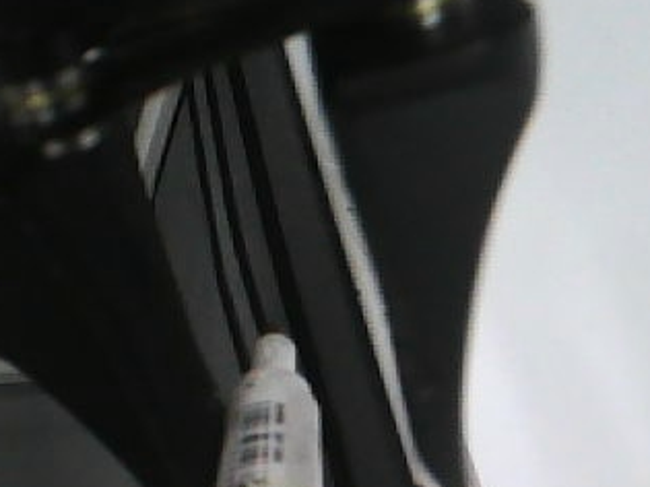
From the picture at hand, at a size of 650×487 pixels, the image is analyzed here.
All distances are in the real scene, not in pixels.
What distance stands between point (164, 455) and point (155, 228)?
0.031 meters

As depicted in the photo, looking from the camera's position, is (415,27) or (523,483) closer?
(415,27)

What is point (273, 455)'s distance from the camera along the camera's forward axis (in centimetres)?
11.8

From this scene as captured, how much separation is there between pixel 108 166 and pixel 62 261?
0.011 metres

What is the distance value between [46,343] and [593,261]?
26.3 cm

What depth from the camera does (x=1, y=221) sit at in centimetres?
9.5

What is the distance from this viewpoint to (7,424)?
1198mm

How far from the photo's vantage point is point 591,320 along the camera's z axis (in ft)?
1.098

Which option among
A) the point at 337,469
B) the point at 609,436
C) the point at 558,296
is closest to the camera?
the point at 609,436

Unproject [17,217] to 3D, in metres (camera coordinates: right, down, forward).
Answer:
(-0.029, -0.002, 0.095)

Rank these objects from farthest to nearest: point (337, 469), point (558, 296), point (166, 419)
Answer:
point (337, 469), point (558, 296), point (166, 419)

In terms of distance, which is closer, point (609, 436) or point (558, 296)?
point (609, 436)

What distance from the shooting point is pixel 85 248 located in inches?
3.98

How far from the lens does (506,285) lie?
0.351 m

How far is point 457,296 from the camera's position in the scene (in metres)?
0.118

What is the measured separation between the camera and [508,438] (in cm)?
32.7

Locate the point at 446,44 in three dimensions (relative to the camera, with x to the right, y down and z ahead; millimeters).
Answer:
(11, -18, 93)

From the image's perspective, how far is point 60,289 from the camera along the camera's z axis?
0.103m

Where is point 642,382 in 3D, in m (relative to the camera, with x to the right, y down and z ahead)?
(0.100, 0.044, 0.320)

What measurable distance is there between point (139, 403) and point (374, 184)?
0.039 m

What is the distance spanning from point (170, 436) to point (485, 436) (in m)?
0.222

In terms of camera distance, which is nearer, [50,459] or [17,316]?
[17,316]

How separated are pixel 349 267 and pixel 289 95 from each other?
3.77 inches
